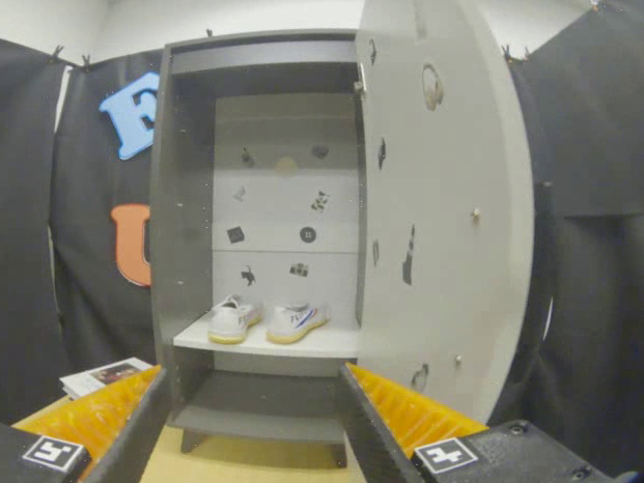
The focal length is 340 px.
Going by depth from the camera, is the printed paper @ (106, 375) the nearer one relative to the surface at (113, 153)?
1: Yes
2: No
1
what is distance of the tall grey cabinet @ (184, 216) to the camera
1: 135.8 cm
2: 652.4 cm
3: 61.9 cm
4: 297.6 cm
3
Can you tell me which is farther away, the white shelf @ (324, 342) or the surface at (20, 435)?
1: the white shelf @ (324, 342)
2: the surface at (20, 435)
1
